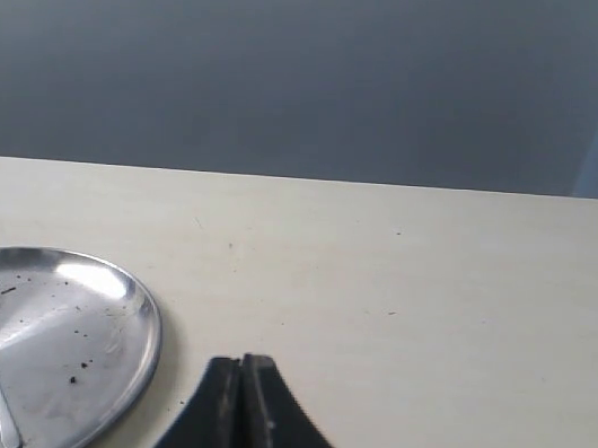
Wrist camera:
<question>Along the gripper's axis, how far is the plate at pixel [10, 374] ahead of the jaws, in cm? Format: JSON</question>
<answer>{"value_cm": 22.1}</answer>
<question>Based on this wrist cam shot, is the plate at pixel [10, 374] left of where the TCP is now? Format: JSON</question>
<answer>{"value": true}</answer>
